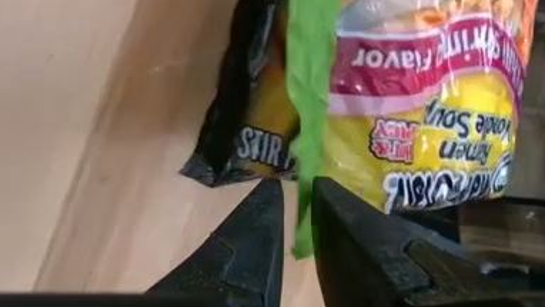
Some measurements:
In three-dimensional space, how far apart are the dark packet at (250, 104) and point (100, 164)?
1.6 inches

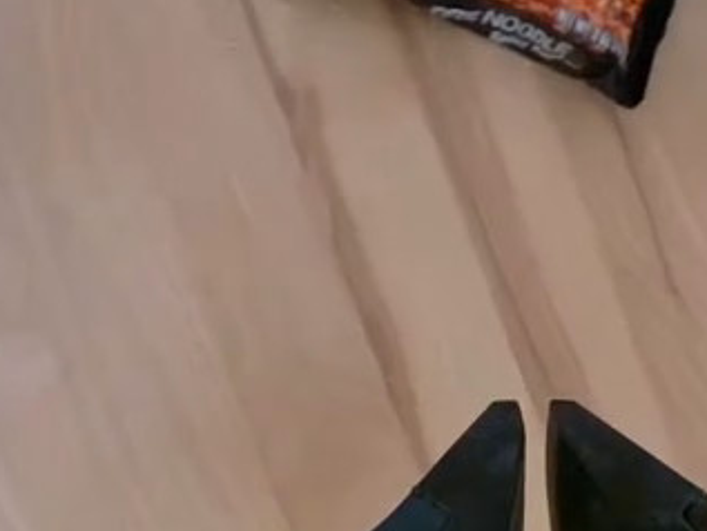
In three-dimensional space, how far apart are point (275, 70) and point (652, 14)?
5.2 inches

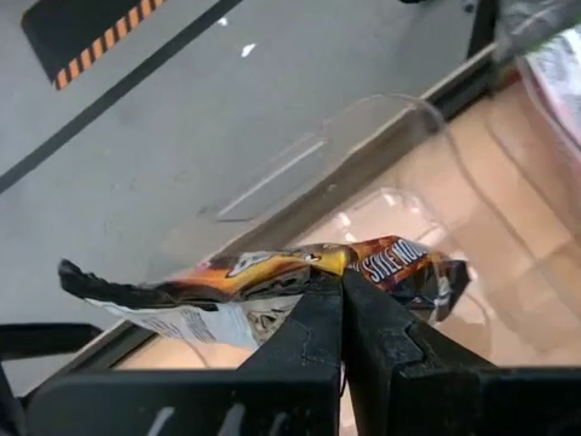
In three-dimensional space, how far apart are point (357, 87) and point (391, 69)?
4.5 inches

